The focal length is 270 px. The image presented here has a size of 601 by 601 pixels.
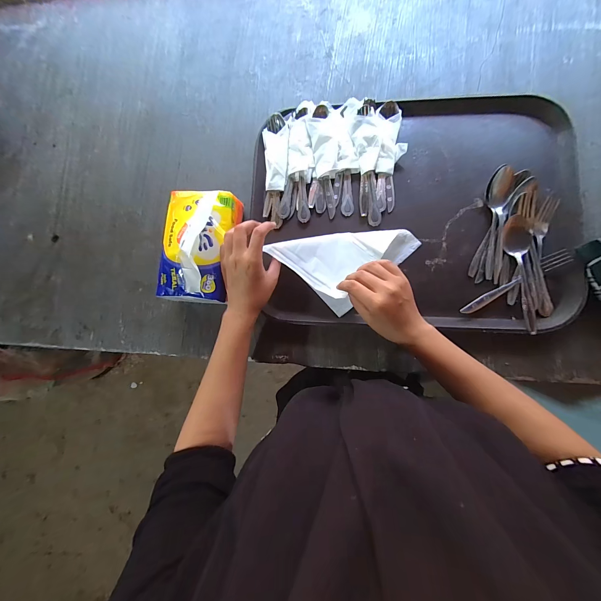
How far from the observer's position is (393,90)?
0.48 m

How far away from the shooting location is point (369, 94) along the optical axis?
479 millimetres

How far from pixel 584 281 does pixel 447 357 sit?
246mm

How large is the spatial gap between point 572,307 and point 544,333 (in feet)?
0.17

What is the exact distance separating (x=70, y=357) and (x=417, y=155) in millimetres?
1566

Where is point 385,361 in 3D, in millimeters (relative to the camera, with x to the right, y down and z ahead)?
(134, 96, 432)

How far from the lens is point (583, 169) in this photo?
413 mm

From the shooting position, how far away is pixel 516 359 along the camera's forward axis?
0.41 meters

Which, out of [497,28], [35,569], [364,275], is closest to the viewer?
[364,275]

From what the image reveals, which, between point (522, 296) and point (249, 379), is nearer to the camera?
point (522, 296)

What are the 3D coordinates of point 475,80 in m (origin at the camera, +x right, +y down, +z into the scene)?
(0.293, -0.369, 0.459)

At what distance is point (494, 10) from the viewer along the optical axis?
1.523ft

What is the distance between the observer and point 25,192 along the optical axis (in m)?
0.55

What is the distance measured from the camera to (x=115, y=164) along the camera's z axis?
21.04 inches

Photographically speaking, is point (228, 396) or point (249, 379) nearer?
point (228, 396)

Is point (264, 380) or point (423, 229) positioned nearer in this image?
point (423, 229)

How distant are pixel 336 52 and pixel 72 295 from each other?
667mm

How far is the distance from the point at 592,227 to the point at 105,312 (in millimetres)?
822

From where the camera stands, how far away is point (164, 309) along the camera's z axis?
49.2 centimetres

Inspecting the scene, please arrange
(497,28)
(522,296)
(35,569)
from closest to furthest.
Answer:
1. (522,296)
2. (497,28)
3. (35,569)

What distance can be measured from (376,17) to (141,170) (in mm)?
512

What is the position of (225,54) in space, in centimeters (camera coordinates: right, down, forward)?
(-14.2, -46.9, 52.2)

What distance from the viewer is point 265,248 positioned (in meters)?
0.42
